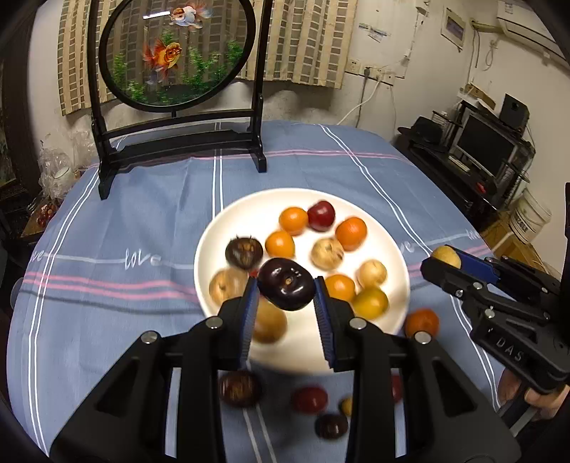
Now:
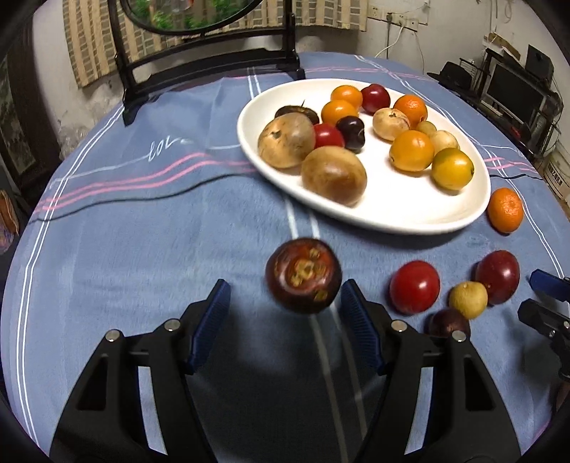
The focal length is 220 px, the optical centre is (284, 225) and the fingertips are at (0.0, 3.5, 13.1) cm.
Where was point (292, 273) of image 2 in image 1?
[230, 390]
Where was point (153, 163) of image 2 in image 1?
[129, 273]
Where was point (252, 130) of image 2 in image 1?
[206, 269]
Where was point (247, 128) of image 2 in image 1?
[201, 267]
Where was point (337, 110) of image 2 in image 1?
[278, 244]
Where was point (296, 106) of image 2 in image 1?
[244, 238]
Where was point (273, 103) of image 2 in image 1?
[227, 227]
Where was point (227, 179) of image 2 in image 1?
[187, 314]
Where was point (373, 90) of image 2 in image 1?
[320, 209]
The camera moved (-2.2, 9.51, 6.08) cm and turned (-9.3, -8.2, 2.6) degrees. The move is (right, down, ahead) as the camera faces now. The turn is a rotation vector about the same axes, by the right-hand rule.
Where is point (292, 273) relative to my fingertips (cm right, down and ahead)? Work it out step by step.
In image 1: (230, 390)
Lens distortion: too large to triangulate
Depth by eye ≈ 10.7 cm
Right of the camera = (x - centre x) · depth / focal length = (292 - 284) · 10.7 / 220 = 0.4 cm
Down from the camera = (y - centre y) · depth / focal length = (273 - 225) · 10.7 / 220 = 2.3 cm
From the fingertips = (right, down, depth) - fingertips = (0.4, 2.3, 10.7) - (0.0, 3.5, 13.1) = (0.4, -1.2, -2.4) cm
Would closing now pinch that exact spot? maybe
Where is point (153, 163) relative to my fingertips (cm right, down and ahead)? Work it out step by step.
In image 1: (129, 273)
Lens distortion: too large to triangulate
Depth by eye ≈ 19.5 cm
Right of the camera ≈ -13.9 cm
Down from the camera ≈ -6.6 cm
From the fingertips = (right, down, depth) - fingertips = (-13.9, -6.6, 19.5) - (0.0, 3.5, 13.1) = (-13.9, -10.1, 6.4) cm
Would closing now pinch that exact spot? no
